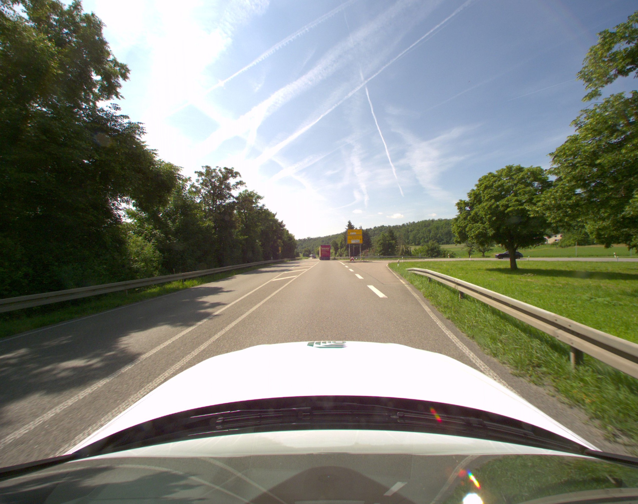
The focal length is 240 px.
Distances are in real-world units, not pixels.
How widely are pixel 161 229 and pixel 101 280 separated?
997 centimetres

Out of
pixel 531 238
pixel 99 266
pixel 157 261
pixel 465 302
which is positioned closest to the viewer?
pixel 465 302

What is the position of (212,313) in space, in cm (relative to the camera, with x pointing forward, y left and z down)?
(623, 290, 161)

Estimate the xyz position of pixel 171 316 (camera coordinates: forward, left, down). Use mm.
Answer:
(6084, 3879, 1665)

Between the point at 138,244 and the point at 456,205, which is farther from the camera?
the point at 456,205

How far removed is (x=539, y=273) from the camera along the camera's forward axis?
829 inches

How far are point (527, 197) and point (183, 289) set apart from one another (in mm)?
26715

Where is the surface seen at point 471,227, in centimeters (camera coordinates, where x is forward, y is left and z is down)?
(2328, -1445, -222)

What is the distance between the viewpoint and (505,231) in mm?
24402

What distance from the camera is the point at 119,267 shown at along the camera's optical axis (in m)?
12.3

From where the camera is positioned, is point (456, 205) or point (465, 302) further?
point (456, 205)

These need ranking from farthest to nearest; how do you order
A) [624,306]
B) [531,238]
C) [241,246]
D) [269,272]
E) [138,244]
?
[241,246] → [531,238] → [269,272] → [138,244] → [624,306]

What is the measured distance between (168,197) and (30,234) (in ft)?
22.3

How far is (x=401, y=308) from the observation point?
249 inches

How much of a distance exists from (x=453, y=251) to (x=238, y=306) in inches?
2891

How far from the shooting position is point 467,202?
25958 millimetres

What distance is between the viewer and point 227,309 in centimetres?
659

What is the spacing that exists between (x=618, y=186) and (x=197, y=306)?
1718cm

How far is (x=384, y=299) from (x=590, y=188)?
12.0 meters

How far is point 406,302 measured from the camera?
23.4ft

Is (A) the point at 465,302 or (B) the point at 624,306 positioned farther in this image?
(B) the point at 624,306

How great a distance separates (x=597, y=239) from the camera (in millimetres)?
27897

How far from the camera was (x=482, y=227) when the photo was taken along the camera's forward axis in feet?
73.1
